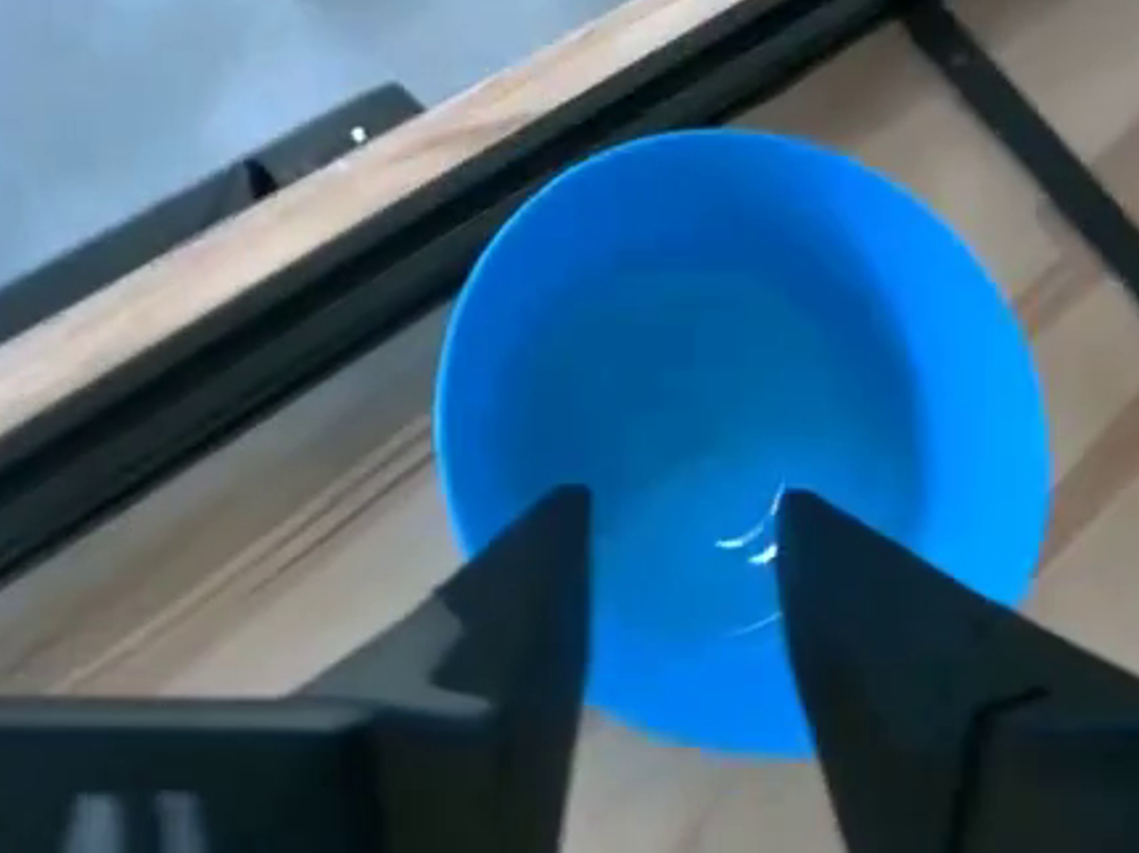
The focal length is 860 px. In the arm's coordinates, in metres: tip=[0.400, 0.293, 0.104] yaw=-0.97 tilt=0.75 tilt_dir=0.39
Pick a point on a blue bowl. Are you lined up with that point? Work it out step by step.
Blue bowl: pixel (735, 336)
Spot straight below the gripper: (601, 616)
Gap right in the picture ≈ 0.032 m
Gap up in the picture ≈ 0.066 m
Picture right, in the arm's axes = (cos(yaw), sin(yaw)) = (cos(-0.97), sin(-0.97)) = (0.565, -0.825)
Picture up, in the arm's axes = (-sin(yaw), cos(yaw)) = (0.825, 0.565)
Move = gap right × picture right + gap up × picture up = 0.032 × (0.565, -0.825) + 0.066 × (0.825, 0.565) = (0.073, 0.011) m
Target = tip + move = (0.400, 0.293) + (0.073, 0.011) = (0.473, 0.304) m
Length of the move = √(0.073² + 0.011²) = 0.074 m
Lined up (within 0.02 m)? 0.074 ≥ 0.02, so no
